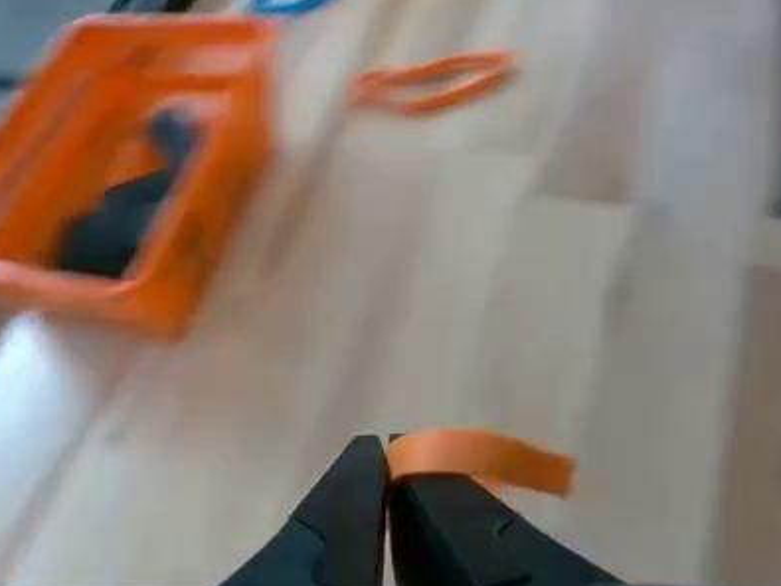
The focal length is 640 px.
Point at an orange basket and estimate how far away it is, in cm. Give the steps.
Position in the image: (131, 66)
Edges: (9, 106), (240, 209)
Size in pixels = √((240 − 9)² + (209 − 106)²) = 253 px
Real size ≈ 11.5 cm
Depth = focal length × real size ÷ size in pixels = 640 × 11.5 ÷ 253 = 29.1 cm
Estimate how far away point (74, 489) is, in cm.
24.9
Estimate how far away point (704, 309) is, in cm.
23.2
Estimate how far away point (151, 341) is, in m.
0.277
